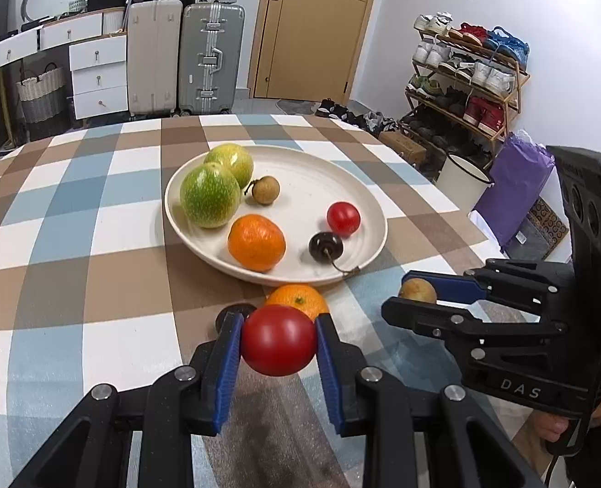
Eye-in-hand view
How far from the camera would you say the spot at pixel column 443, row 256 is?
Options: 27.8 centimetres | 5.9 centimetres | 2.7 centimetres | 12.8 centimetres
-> 27.8 centimetres
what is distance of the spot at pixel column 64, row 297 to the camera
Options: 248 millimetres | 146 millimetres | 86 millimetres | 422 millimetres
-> 146 millimetres
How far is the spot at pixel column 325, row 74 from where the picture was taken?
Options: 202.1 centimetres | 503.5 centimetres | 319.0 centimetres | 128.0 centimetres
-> 202.1 centimetres
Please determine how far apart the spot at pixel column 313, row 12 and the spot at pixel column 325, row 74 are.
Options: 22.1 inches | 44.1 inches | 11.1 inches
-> 22.1 inches
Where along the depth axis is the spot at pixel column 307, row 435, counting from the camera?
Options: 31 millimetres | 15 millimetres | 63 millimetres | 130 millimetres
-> 130 millimetres
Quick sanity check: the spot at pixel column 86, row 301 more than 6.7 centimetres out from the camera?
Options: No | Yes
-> Yes
